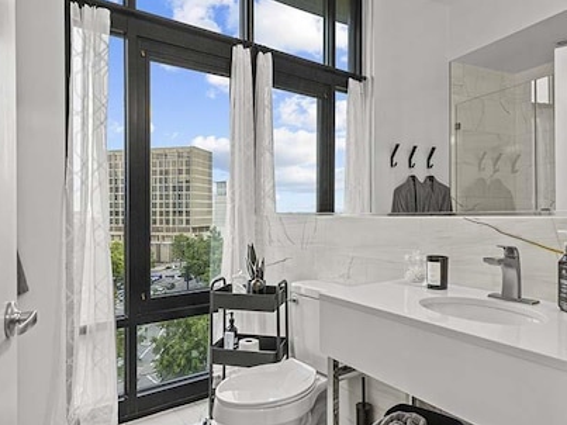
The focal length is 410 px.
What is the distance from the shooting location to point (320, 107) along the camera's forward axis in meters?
2.50

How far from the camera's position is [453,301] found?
1.31m

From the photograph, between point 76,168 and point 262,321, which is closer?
point 76,168

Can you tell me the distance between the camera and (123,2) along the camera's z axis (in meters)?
2.31

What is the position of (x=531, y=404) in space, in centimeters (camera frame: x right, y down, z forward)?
(49, 38, 79)

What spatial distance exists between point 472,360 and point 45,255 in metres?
1.91

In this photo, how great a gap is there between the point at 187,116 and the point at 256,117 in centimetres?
42

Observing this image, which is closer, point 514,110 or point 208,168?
point 514,110

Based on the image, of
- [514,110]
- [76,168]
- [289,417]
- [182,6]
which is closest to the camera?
[514,110]

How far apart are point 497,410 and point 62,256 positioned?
193cm

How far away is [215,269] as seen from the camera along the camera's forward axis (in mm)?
2626

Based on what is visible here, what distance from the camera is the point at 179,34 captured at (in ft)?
8.05

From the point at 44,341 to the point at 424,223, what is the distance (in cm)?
183

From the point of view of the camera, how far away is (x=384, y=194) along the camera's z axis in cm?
191

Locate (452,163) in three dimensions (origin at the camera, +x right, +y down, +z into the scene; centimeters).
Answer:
(65, -18, 157)

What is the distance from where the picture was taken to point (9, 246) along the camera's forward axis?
92 centimetres

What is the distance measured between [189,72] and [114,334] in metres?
1.54

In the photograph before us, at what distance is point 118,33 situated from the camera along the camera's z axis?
230 centimetres

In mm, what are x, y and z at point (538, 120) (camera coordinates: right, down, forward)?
(800, -288, 1283)

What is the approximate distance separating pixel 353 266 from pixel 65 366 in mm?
1483

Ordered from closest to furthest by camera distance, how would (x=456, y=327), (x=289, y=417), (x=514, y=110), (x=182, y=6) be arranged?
(x=456, y=327), (x=514, y=110), (x=289, y=417), (x=182, y=6)

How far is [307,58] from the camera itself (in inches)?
101

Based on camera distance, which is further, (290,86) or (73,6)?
(290,86)
